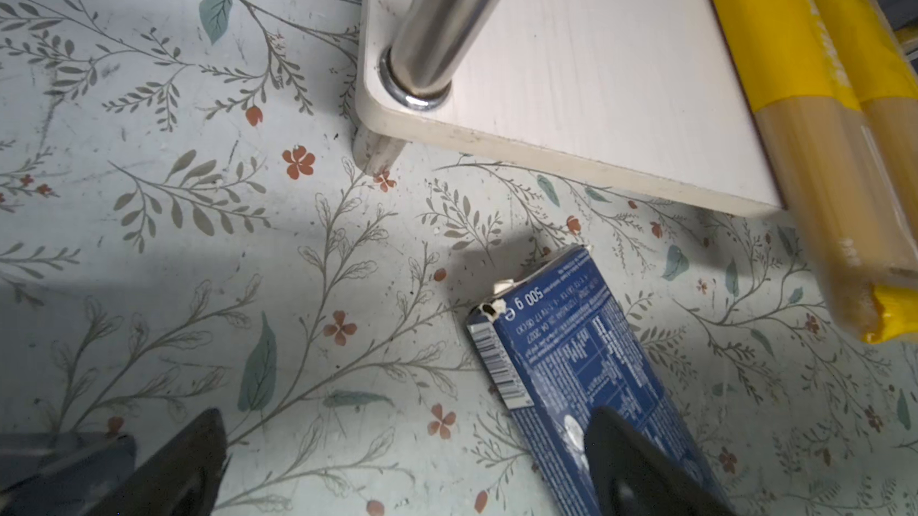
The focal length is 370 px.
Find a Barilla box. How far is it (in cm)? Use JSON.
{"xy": [564, 359], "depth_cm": 16.5}
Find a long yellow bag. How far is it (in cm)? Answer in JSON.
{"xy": [783, 99], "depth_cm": 21.8}
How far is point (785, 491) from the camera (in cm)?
23.2
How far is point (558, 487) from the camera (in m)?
0.163
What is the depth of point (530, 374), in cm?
16.0
